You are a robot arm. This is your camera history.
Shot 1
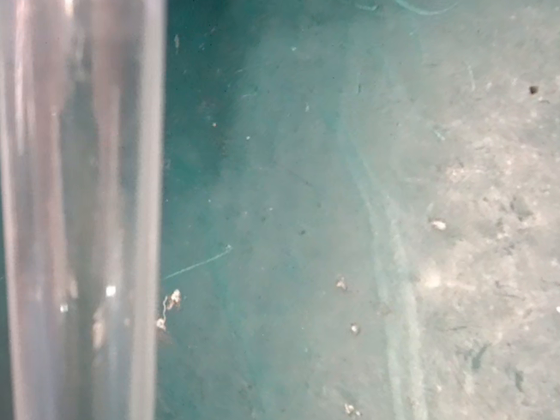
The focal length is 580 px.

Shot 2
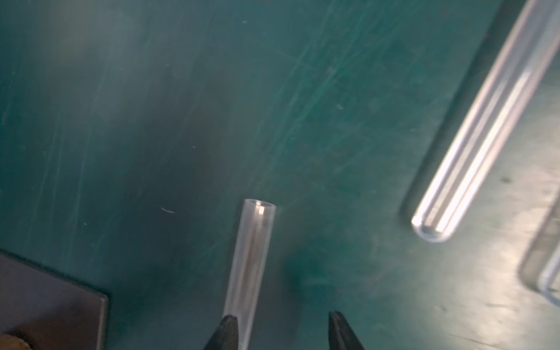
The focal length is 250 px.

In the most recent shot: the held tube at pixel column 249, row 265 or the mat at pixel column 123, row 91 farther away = The mat.
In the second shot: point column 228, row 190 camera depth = 130 mm.
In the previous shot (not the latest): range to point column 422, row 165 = 190 mm.
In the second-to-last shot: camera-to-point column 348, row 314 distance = 183 mm.
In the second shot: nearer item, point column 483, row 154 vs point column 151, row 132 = Point column 483, row 154.
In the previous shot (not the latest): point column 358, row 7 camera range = 191 mm.
